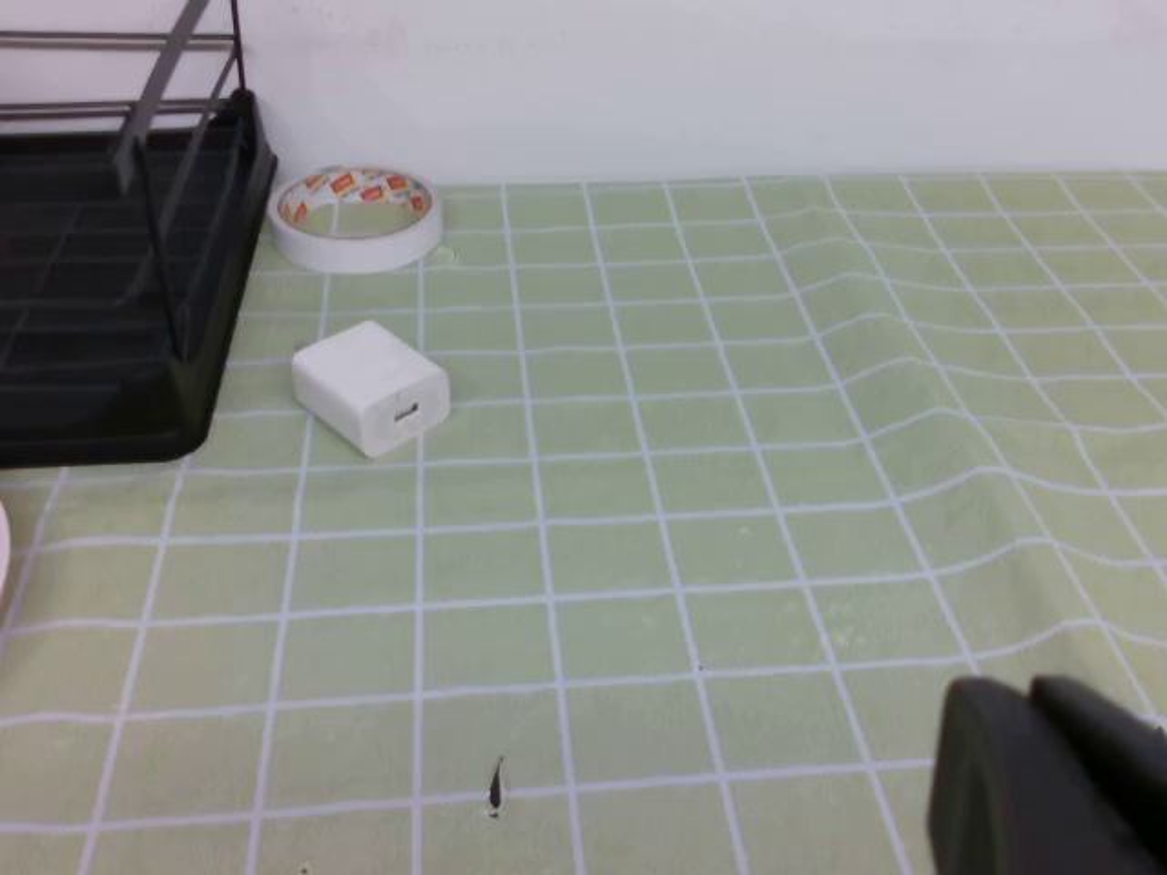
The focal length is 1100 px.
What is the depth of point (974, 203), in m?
0.666
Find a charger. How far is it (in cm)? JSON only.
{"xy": [358, 378], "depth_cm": 46.8}
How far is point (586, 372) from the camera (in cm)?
52.3
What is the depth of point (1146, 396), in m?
0.524
